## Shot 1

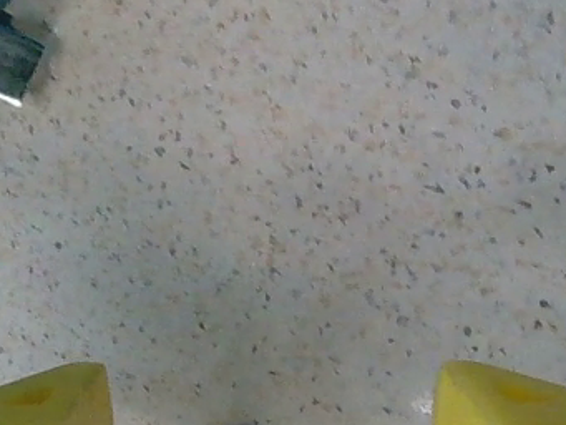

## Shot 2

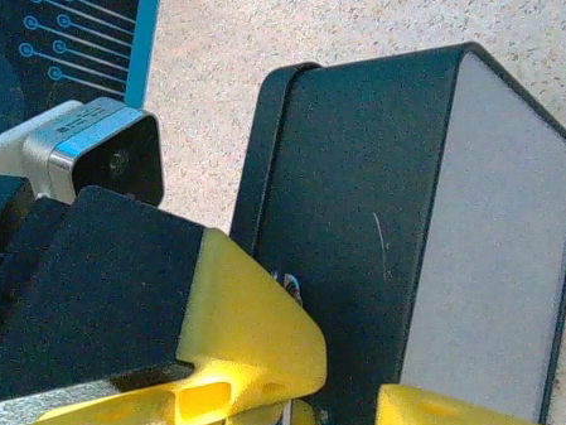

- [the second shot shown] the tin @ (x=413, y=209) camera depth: 5.1 inches
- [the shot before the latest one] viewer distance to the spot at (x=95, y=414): 3.5 inches
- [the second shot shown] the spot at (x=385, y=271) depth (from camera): 5.1 inches
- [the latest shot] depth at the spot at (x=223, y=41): 19.2 inches
